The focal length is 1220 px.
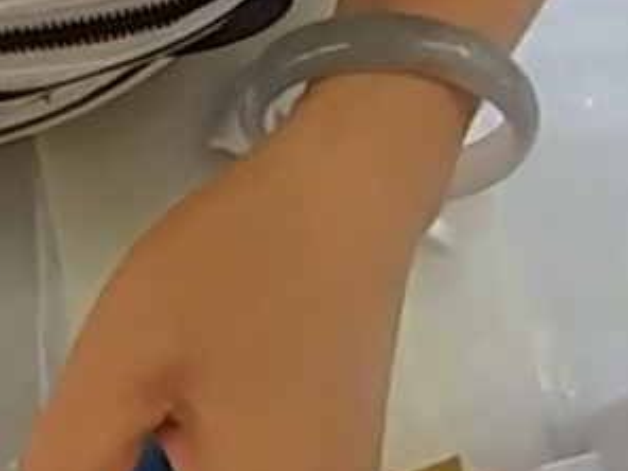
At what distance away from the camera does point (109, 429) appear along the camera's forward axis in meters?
0.245

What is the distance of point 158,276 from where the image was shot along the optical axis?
252 mm

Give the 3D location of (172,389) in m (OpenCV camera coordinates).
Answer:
(-0.027, 0.030, 0.243)

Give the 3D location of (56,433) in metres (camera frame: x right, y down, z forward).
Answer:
(-0.050, 0.039, 0.247)

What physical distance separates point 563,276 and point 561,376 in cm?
4.1

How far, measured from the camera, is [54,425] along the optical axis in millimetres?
248

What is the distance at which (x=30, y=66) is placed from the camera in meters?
0.311

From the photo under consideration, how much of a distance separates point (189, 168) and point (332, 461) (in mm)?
255

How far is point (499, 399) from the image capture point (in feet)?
1.510

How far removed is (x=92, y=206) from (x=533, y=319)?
0.577 ft

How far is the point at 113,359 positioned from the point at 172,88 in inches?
9.89

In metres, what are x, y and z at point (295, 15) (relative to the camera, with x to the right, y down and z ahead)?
(-0.007, -0.085, 0.472)

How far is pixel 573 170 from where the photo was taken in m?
0.487

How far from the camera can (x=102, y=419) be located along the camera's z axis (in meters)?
0.245

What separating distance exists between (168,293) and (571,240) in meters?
0.264

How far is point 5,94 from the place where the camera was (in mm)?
324

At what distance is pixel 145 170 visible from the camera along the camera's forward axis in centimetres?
48.4
